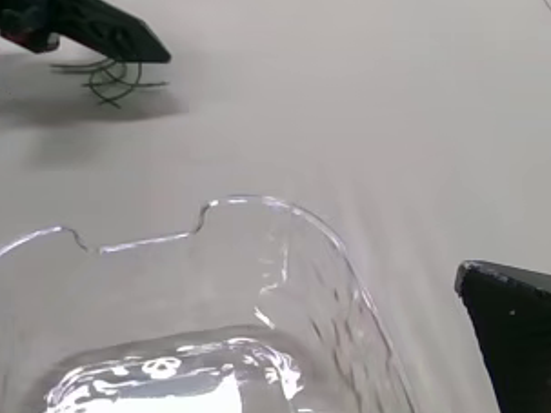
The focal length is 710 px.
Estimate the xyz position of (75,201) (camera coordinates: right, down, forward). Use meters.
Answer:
(-0.114, -0.003, 0.394)

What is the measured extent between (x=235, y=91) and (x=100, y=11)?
0.320 feet

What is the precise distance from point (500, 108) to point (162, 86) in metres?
0.208

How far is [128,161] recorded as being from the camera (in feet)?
1.363

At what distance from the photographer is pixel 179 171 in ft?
1.347

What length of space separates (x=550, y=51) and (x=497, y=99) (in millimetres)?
63

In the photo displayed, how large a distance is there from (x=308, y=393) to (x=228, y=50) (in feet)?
0.848

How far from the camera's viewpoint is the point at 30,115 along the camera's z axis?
1.454 ft

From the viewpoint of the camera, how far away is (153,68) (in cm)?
47.5

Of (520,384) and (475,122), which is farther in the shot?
(475,122)

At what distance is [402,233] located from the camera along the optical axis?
384 millimetres

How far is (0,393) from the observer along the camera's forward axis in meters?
0.312

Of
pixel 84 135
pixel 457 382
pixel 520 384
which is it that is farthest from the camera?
pixel 84 135

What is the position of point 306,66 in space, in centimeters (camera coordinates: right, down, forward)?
(1.8, -9.1, 47.7)

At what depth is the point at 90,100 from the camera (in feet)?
1.485

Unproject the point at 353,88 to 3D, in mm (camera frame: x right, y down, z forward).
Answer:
(47, -74, 463)

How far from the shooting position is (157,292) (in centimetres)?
34.2

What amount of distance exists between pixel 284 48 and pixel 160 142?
0.390 feet

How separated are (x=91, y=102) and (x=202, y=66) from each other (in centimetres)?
7.8

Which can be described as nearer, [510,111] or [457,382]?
[457,382]

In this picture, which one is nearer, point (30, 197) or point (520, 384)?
point (520, 384)

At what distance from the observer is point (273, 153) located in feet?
1.387

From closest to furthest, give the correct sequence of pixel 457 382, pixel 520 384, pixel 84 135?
pixel 520 384
pixel 457 382
pixel 84 135
